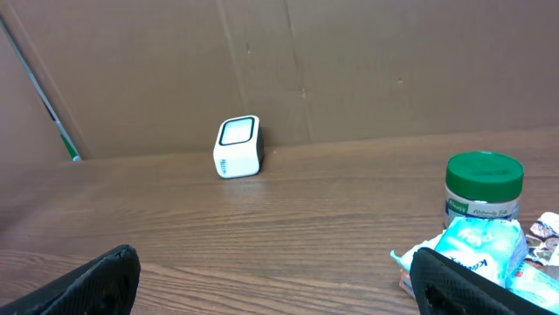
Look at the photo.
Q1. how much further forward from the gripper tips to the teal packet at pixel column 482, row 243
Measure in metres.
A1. Approximately 0.096 m.

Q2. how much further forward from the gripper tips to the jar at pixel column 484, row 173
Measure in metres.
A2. Approximately 0.179 m.

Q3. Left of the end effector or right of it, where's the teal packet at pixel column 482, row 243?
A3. Right.

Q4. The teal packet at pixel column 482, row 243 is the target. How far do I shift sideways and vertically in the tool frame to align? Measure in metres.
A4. Right 0.156 m / down 0.078 m.

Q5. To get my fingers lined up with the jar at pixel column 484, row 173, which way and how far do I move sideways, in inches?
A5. Right 8.1 in.

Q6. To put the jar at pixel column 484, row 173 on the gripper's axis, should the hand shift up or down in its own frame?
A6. Down.

